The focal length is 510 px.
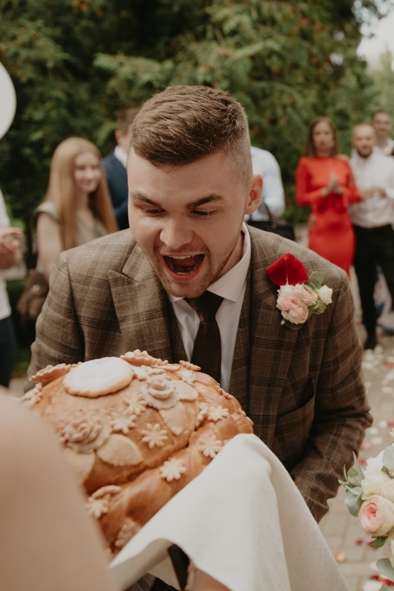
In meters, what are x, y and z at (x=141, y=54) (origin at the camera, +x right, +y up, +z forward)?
(-0.80, 3.47, 7.35)

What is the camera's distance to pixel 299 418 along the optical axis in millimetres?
1796

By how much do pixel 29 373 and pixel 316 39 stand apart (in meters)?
7.33

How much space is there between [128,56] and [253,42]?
69.0 inches

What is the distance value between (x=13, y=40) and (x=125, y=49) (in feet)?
4.93

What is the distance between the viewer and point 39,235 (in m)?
3.86

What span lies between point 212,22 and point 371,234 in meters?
3.54

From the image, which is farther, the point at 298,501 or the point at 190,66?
the point at 190,66

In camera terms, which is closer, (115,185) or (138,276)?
(138,276)

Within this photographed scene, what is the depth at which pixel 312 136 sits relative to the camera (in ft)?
20.0

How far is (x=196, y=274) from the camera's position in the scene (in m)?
1.50

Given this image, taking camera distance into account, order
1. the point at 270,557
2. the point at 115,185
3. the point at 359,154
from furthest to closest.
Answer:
the point at 359,154 > the point at 115,185 > the point at 270,557

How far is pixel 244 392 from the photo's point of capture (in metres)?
1.74

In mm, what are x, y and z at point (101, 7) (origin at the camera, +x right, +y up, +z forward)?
(-1286, 3871, 6859)

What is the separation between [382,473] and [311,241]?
17.1 ft

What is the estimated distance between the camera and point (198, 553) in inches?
31.2

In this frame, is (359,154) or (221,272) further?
(359,154)

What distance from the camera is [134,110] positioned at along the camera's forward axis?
488 centimetres

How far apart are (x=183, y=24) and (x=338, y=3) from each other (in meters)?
2.86

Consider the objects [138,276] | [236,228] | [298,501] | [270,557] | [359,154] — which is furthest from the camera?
[359,154]

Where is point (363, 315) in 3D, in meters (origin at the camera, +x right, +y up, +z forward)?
(2.17, -0.27, 6.66)

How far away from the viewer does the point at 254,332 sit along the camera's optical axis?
177 cm

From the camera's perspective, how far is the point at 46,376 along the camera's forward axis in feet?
3.37
